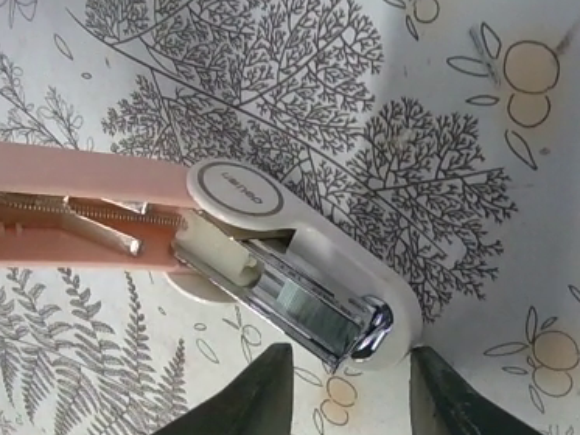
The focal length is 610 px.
<question>How should I move, left or right, to get my gripper in line with the stapler at (240,241)?</question>
<answer>left</answer>
<question>How far forward, along the gripper's axis, is the stapler at (240,241) from the tips of the jaws?</question>
<answer>approximately 1.7 centimeters</answer>
